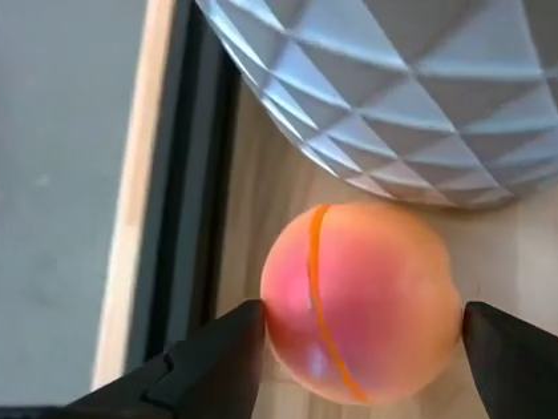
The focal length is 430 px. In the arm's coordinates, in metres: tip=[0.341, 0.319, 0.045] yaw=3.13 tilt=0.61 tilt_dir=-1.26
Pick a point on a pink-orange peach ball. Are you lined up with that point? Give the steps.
Pink-orange peach ball: at (359, 317)
Spot straight below the gripper: (366, 318)
Offset right in the image ≈ 0.001 m
Offset up in the image ≈ -0.001 m
Image right, in the arm's axes = (cos(yaw), sin(yaw)) = (cos(3.13), sin(3.13)) = (-1.000, 0.012)
Image up, in the arm's axes = (-sin(yaw), cos(yaw)) = (-0.012, -1.000)
Move = offset right × image right + offset up × image up = 0.001 × (-1.000, 0.012) + (-0.001) × (-0.012, -1.000) = (-0.001, 0.001) m
Goal = tip + move = (0.341, 0.319) + (-0.001, 0.001) = (0.340, 0.320) m
Length of the move = √((-0.001)² + 0.001²) = 0.001 m
Lined up (within 0.02 m)? 0.001 < 0.02, so yes
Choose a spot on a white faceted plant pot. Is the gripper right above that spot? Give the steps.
White faceted plant pot: at (482, 93)
Spot straight below the gripper: (366, 318)
Offset right in the image ≈ 0.025 m
Offset up in the image ≈ 0.028 m
Image right, in the arm's axes = (cos(yaw), sin(yaw)) = (cos(3.13), sin(3.13)) = (-1.000, 0.012)
Image up, in the arm's axes = (-sin(yaw), cos(yaw)) = (-0.012, -1.000)
Move = offset right × image right + offset up × image up = 0.025 × (-1.000, 0.012) + 0.028 × (-0.012, -1.000) = (-0.025, -0.028) m
Goal = tip + move = (0.341, 0.319) + (-0.025, -0.028) = (0.316, 0.291) m
Length of the move = √((-0.025)² + (-0.028)²) = 0.038 m
Lined up (within 0.02 m)? 0.038 ≥ 0.02, so no
